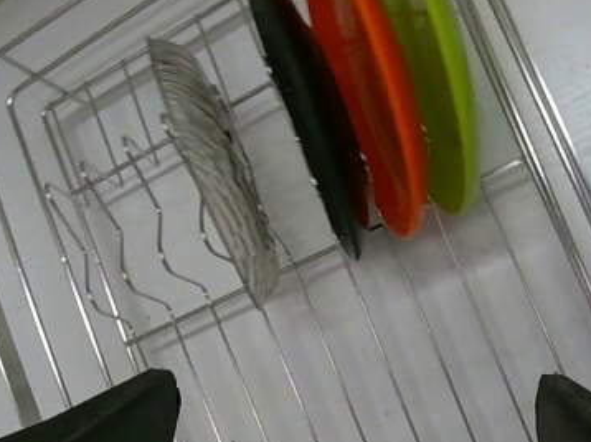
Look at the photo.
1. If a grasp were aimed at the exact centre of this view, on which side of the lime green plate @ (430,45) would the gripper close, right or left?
left
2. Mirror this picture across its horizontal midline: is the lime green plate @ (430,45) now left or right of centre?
right
